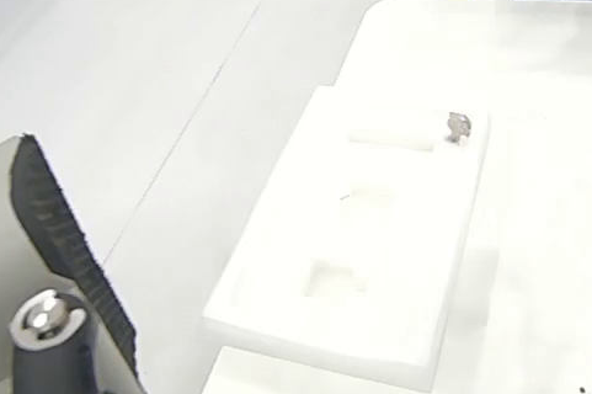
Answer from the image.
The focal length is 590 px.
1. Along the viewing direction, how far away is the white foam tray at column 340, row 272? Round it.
about 52 cm
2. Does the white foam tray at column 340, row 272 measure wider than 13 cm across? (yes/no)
yes
